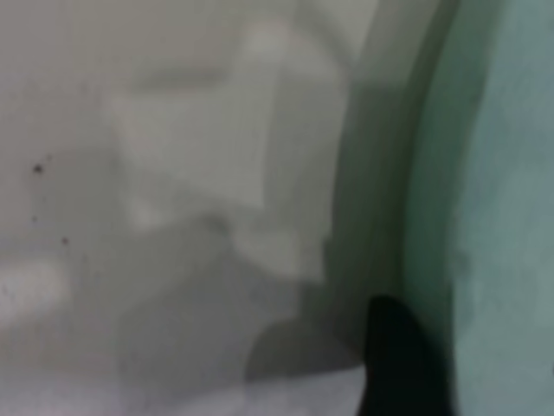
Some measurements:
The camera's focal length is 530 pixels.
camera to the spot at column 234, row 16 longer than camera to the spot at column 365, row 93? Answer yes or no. no
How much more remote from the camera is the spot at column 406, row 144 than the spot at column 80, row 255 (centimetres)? 3.7cm
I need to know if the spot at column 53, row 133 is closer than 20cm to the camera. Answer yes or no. yes
